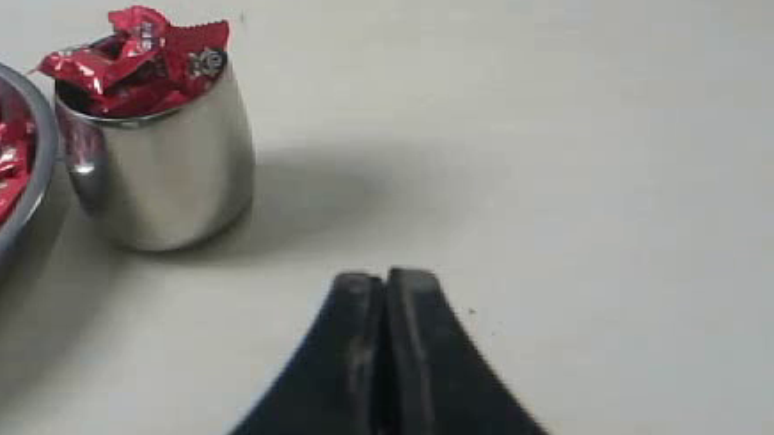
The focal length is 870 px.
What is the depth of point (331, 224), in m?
0.376
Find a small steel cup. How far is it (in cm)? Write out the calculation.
Location: (162, 180)
Edges: (68, 172), (253, 151)
Size in pixels = √((253 - 68)² + (172 - 151)²) = 186 px
Real size ≈ 7.3 cm
Depth = focal length × real size / size in pixels = 870 × 7.3 / 186 = 34.1 cm
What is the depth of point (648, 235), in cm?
36.7
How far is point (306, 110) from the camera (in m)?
0.441
